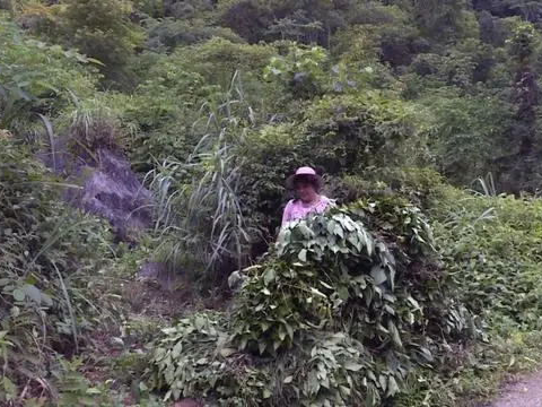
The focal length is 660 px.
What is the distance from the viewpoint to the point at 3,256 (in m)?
3.47

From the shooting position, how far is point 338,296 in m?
4.12

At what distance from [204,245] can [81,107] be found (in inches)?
96.3

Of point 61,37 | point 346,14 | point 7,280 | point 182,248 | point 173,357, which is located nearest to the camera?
point 7,280

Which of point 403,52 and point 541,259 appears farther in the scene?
point 403,52

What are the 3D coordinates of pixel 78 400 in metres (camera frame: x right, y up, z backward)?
(-0.92, -0.94, -3.17)

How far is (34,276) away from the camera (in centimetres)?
353

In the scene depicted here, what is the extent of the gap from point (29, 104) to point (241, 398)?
2273mm

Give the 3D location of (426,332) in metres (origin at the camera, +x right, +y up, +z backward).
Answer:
(1.09, -0.90, -4.55)

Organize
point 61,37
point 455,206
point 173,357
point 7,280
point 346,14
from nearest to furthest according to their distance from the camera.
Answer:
1. point 7,280
2. point 173,357
3. point 455,206
4. point 61,37
5. point 346,14

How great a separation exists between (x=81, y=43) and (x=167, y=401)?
11.0m

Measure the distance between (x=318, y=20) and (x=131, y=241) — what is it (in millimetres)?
19935

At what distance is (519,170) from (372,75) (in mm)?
9508

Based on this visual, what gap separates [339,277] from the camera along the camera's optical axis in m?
4.23

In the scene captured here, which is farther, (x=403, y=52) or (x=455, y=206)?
(x=403, y=52)

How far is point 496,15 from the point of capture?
36335 mm

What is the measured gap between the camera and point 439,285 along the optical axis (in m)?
4.64

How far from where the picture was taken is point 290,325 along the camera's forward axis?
152 inches

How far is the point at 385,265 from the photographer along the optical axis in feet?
14.2

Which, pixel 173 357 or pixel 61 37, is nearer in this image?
pixel 173 357

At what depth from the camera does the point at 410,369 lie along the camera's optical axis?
4.24 meters

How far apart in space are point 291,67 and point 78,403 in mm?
4407

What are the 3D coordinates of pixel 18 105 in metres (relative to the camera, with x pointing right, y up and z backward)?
(-1.57, 0.61, -4.13)
